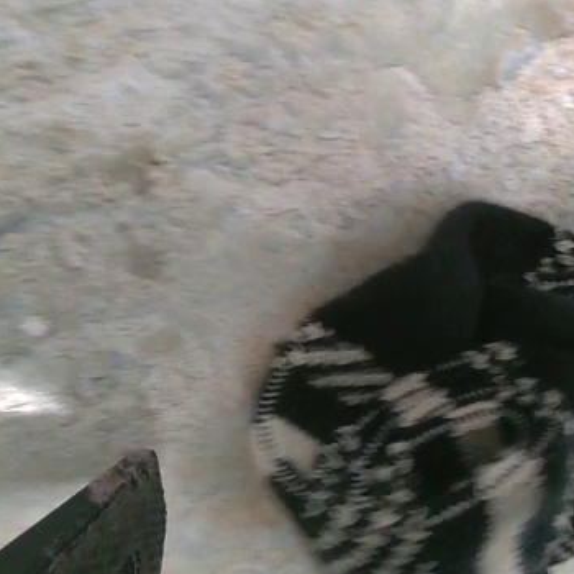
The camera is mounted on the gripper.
the sock at [463, 407] distance to camera (centimetres)	10
